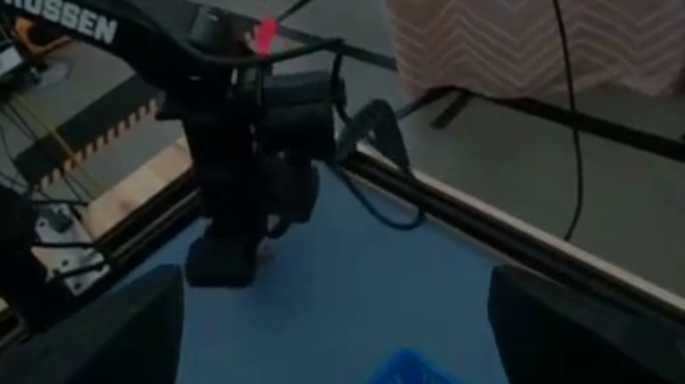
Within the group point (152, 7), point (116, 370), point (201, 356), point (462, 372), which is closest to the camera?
point (116, 370)

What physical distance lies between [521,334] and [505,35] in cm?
195.8

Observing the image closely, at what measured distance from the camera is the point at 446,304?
0.517 meters

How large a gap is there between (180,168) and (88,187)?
72.63 inches

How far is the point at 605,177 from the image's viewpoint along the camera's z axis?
67.37 inches

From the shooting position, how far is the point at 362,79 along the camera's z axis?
8.042 ft

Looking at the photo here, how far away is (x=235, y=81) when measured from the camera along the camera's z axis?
44.3 centimetres

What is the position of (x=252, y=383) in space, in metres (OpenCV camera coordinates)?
(-0.082, 0.172, 0.509)

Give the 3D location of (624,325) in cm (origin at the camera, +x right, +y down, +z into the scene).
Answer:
(3.9, 1.9, 8.3)

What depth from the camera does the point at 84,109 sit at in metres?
2.980

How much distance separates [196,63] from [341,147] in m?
0.285

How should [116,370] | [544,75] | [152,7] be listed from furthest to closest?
[544,75], [152,7], [116,370]

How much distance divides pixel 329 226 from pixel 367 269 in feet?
0.260

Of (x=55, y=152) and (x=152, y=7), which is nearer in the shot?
(x=152, y=7)

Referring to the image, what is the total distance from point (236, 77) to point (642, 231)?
4.629 ft

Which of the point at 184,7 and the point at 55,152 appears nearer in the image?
the point at 184,7

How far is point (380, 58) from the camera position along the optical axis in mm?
2536

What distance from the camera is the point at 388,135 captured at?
70.9cm

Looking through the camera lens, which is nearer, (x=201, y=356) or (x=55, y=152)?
(x=201, y=356)

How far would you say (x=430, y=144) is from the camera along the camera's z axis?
2.024 meters

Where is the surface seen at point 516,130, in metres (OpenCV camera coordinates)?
(0.571, -0.206, 1.959)

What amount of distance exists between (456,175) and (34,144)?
2.218m

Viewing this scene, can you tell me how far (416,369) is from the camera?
423mm
